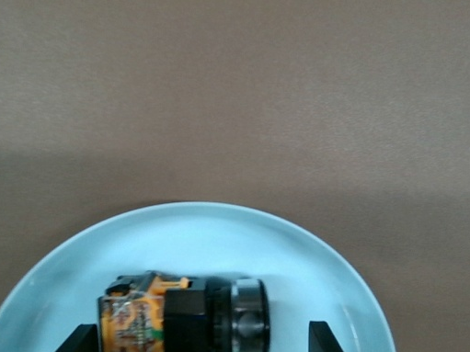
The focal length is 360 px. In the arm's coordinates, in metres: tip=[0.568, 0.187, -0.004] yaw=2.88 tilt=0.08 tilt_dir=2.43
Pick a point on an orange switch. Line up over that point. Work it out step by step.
Orange switch: at (181, 329)
Going straight down, the gripper lands at: (205, 329)
Offset right in the image ≈ -0.009 m
Offset up in the image ≈ 0.014 m
Image right, in the arm's axes = (cos(yaw), sin(yaw)) = (cos(2.88), sin(2.88)) = (-0.966, 0.259)
Image up, in the arm's axes = (-sin(yaw), cos(yaw)) = (-0.259, -0.966)
Move = offset right · image right + offset up · image up = -0.009 · (-0.966, 0.259) + 0.014 · (-0.259, -0.966) = (0.005, -0.016) m
New position = tip + move = (0.568, 0.187) + (0.005, -0.016) = (0.573, 0.171) m
Length of the move = √(0.005² + (-0.016)²) = 0.017 m
Already lined up (within 0.02 m)? 0.017 < 0.02, so yes
